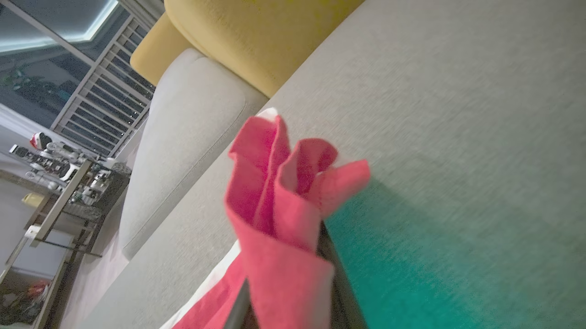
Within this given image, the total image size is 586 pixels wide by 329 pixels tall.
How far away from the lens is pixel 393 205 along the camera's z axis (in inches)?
5.48

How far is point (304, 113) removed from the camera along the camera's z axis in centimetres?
25.5

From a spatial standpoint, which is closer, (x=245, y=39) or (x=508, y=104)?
(x=508, y=104)

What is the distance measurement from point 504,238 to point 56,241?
9.605 ft

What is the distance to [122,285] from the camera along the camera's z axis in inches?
12.54

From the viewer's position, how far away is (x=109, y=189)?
2219 millimetres

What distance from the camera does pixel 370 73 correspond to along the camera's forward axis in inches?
8.76

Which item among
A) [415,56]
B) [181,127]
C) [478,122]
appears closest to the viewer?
[478,122]

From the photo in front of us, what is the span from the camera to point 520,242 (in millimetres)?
98

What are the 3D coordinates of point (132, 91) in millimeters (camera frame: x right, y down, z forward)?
(-2065, -929, 2870)

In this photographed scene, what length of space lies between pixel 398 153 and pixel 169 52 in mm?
2431

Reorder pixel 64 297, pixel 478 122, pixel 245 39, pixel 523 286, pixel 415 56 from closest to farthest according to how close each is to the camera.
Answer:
pixel 523 286 → pixel 478 122 → pixel 415 56 → pixel 245 39 → pixel 64 297

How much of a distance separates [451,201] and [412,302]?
0.057 meters

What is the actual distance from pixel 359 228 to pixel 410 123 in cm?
8.4

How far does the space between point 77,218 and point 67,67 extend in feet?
5.730

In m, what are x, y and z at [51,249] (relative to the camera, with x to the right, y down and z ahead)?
(-2.086, 0.744, 1.841)

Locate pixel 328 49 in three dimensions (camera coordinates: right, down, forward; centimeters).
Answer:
(5.1, -16.0, 31.6)

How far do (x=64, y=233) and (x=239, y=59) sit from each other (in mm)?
2767

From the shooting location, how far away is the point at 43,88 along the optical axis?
2.481 metres

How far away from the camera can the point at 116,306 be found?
0.970 ft

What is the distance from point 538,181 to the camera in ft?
0.344

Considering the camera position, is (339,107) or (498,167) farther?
(339,107)
